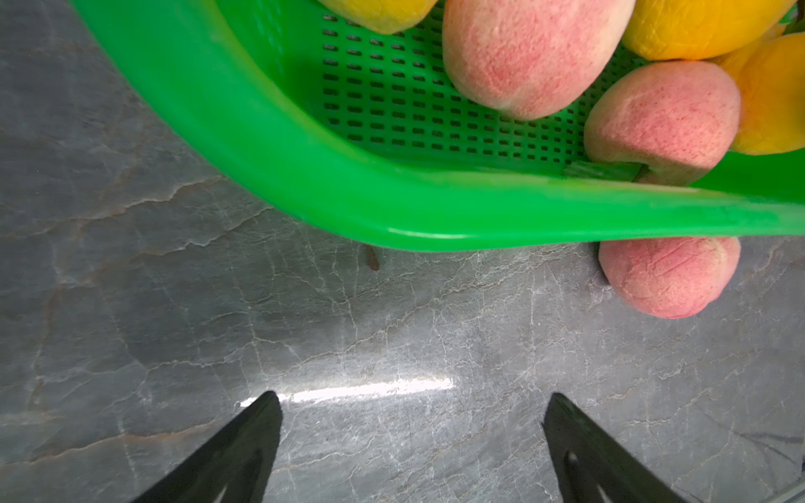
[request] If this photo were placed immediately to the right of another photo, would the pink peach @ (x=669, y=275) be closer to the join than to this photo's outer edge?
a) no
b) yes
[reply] a) no
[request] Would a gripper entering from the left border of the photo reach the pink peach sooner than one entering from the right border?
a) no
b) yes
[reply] a) no
